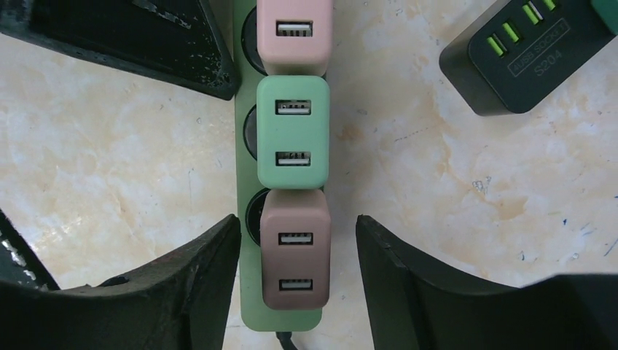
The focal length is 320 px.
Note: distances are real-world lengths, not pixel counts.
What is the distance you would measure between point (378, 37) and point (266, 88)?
0.335 ft

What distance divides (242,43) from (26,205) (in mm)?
167

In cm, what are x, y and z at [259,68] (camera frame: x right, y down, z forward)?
(-2.3, -5.2, 14.9)

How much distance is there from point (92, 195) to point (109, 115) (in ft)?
0.164

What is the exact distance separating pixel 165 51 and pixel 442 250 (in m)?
0.188

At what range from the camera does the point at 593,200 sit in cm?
19.8

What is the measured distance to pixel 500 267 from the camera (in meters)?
0.204

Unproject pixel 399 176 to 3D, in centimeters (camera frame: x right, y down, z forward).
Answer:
(5.5, -0.1, 19.3)

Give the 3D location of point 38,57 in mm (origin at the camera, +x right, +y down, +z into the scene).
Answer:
(-153, -68, 176)

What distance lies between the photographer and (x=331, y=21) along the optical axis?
4.16 inches

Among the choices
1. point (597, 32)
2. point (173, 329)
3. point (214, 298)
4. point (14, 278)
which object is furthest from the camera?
point (14, 278)

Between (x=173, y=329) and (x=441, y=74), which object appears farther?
(x=441, y=74)

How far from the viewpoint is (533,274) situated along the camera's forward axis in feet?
0.675

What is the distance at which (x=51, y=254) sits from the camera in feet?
0.642

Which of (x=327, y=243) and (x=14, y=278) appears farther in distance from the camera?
(x=14, y=278)

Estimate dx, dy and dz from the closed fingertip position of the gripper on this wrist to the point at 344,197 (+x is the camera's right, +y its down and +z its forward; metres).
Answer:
(0.026, -0.008, 0.045)

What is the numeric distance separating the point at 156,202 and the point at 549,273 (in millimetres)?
257

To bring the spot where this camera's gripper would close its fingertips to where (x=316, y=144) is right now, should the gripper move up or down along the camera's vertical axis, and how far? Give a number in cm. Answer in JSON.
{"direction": "up", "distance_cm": 3.2}

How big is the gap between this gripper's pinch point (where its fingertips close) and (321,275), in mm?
35

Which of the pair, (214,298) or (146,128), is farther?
(146,128)

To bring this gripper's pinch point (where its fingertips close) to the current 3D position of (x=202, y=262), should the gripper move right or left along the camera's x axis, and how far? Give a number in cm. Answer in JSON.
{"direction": "left", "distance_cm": 2.7}

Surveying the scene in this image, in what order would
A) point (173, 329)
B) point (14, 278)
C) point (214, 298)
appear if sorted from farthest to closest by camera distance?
point (14, 278) → point (214, 298) → point (173, 329)

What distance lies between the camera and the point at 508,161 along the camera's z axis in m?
0.192

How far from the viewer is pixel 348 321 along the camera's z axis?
0.209 m

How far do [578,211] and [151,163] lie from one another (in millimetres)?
268

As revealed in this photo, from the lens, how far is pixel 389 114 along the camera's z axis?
0.611 feet

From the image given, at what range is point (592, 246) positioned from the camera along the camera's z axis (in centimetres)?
20.3
